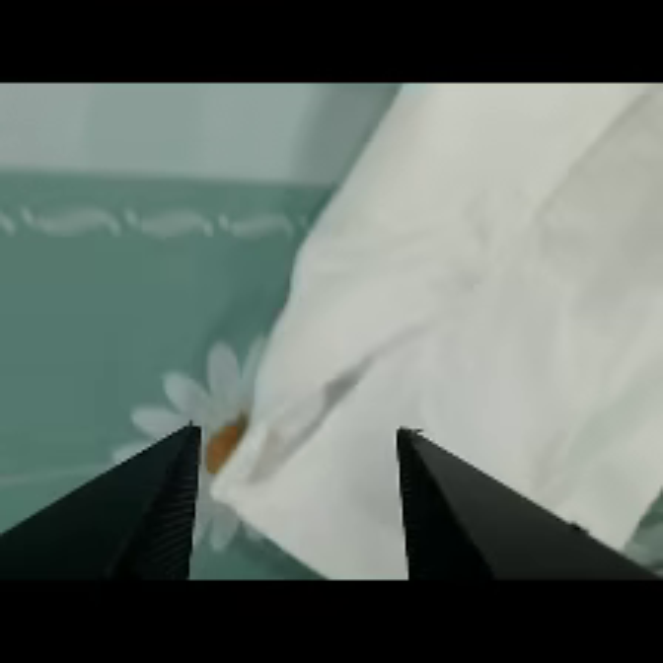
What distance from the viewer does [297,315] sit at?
310 mm

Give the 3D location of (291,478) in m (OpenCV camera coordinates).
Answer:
(-0.009, 0.066, 0.347)

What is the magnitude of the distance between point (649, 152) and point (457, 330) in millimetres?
139

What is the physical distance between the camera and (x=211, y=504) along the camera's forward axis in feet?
1.126

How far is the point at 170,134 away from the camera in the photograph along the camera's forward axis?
0.256 m

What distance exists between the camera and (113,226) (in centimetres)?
25.8

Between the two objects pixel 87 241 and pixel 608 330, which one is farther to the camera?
pixel 608 330

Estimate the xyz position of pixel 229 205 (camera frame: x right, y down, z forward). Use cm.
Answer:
(-3.1, -5.3, 27.6)

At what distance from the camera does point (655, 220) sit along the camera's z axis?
0.394 metres

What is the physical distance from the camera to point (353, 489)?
37.0 cm

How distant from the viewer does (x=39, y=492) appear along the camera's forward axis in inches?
11.45

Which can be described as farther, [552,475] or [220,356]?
[552,475]

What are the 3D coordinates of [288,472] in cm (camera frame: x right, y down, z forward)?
(-1.0, 6.3, 34.5)

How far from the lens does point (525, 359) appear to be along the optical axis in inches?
15.36

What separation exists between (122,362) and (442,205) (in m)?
0.157

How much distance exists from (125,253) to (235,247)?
4.4 cm

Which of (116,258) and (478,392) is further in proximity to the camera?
(478,392)

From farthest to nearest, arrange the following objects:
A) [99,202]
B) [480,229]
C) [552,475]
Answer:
[552,475], [480,229], [99,202]

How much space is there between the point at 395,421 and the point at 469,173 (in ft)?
0.419

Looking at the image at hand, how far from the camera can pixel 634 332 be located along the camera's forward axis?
0.425m

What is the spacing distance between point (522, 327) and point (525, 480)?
10.8 centimetres

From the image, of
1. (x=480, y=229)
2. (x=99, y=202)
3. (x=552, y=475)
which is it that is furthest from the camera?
(x=552, y=475)

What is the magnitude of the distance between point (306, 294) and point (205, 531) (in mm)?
130
